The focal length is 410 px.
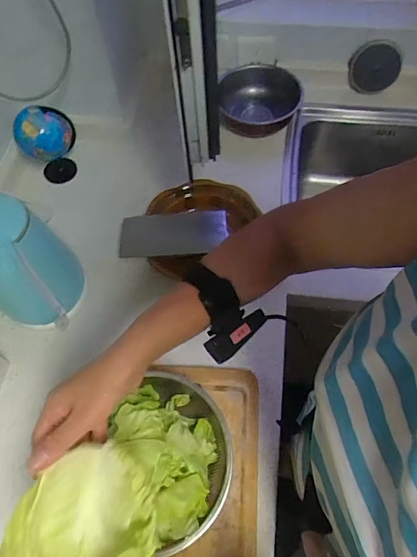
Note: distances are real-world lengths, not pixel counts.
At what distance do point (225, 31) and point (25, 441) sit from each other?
91.8 centimetres

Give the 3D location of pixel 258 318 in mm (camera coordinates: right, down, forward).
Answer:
(55, 44, 452)

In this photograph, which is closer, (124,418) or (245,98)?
(124,418)

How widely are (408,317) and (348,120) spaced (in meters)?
0.81

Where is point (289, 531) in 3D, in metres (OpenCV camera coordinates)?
(0.156, 0.487, 0.796)

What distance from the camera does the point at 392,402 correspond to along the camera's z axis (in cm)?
31.1

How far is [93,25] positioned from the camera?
0.78m

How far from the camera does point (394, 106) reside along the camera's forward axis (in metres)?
0.96

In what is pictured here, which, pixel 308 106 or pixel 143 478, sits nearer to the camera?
pixel 143 478

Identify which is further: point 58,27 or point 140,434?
point 58,27

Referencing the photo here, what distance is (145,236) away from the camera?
749 mm

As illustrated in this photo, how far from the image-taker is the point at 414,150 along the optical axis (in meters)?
1.00

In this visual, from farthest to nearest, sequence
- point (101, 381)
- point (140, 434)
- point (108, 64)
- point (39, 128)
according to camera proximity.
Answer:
point (108, 64)
point (39, 128)
point (140, 434)
point (101, 381)

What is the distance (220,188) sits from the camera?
2.597ft

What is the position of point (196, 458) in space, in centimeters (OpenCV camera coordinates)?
(-1.6, 23.8, 54.7)

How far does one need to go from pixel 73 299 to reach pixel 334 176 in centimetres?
75.0

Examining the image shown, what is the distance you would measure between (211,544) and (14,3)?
899 millimetres

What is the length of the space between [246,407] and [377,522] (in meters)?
0.31

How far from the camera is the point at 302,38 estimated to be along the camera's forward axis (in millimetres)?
935

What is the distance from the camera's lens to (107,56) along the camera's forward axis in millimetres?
891

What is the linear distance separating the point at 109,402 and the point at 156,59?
2.741 feet

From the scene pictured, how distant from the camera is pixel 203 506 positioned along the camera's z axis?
520 mm

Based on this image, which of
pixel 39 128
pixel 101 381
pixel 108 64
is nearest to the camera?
pixel 101 381
